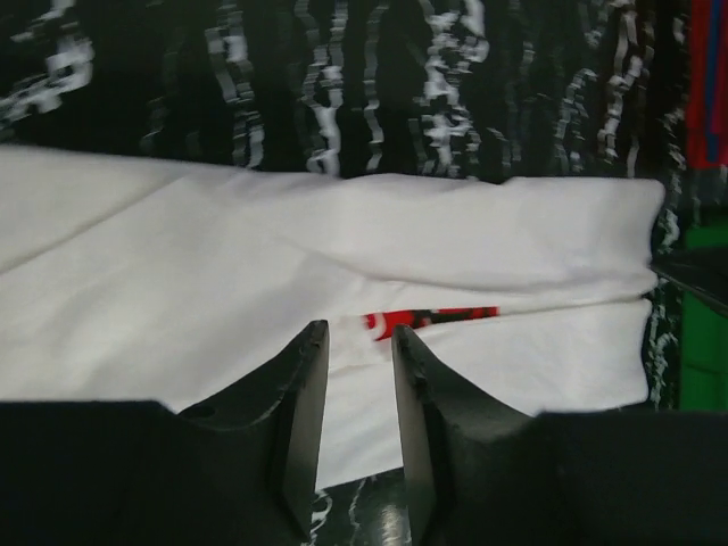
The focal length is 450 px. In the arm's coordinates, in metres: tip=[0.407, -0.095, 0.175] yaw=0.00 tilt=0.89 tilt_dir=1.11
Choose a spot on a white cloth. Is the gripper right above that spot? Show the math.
White cloth: at (157, 278)
Spot straight below the gripper: (249, 287)
Gap right in the picture ≈ -0.052 m
Gap up in the picture ≈ 0.007 m
Picture right, in the arm's axes = (cos(yaw), sin(yaw)) = (cos(0.00), sin(0.00)) = (1.000, 0.000)
Picture up, in the arm's axes = (-sin(yaw), cos(yaw)) = (0.000, 1.000)
Move = gap right × picture right + gap up × picture up = -0.052 × (1.000, 0.000) + 0.007 × (0.000, 1.000) = (-0.052, 0.007) m
New position = tip + move = (0.407, -0.095) + (-0.052, 0.007) = (0.355, -0.088) m
Distance to move = √((-0.052)² + 0.007²) = 0.052 m
Lined up (within 0.02 m)? 0.052 ≥ 0.02, so no
